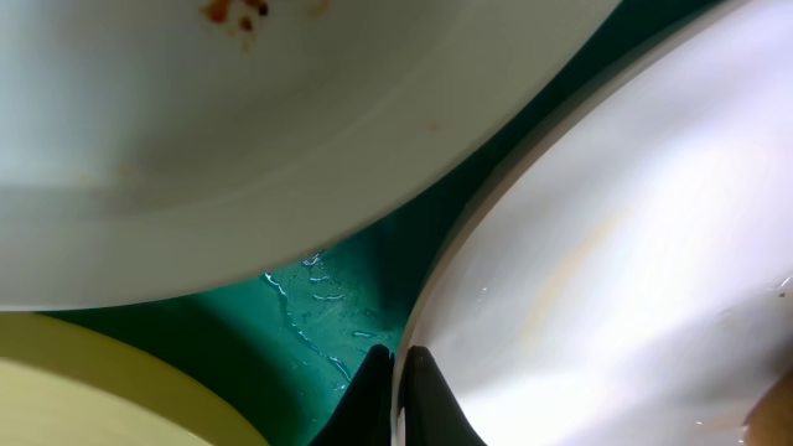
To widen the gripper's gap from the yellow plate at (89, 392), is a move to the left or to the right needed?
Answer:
right
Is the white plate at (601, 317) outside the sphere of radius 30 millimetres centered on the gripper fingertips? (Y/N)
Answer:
Y
